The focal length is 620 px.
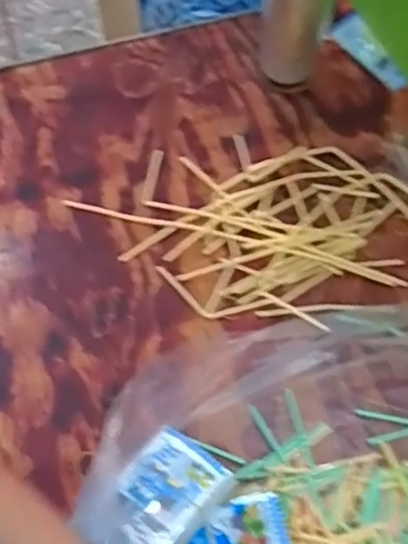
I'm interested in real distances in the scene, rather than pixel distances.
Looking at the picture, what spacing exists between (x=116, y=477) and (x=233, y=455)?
0.096 m

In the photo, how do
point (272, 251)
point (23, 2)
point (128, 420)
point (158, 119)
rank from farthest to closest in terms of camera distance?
point (23, 2), point (158, 119), point (272, 251), point (128, 420)

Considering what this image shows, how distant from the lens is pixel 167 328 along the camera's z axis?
541mm

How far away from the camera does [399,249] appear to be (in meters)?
0.584

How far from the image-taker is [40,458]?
0.484 meters

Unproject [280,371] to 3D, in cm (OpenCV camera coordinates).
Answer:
(6.4, 8.5, 51.4)

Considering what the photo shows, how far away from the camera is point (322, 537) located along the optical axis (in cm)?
43.1

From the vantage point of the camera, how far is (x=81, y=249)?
585 millimetres

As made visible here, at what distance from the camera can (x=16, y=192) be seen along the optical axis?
2.007 feet

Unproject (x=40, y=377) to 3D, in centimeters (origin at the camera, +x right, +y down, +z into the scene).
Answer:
(-14.1, 9.2, 52.3)

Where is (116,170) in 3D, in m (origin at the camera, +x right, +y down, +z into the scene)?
(-0.086, -0.097, 0.624)

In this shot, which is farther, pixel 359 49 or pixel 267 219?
pixel 359 49

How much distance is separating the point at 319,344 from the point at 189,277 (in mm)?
130

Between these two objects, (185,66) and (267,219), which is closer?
(267,219)

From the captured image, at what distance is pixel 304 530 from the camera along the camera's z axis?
1.434 ft

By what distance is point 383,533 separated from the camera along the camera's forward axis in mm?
426

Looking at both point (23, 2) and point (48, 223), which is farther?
point (23, 2)

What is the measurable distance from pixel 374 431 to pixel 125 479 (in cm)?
20.7

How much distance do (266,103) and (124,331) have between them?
287mm

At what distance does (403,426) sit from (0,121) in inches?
19.34

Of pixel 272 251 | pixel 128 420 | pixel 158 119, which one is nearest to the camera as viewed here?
pixel 128 420

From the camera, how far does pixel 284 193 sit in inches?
23.67

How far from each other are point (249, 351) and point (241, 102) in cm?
27.8
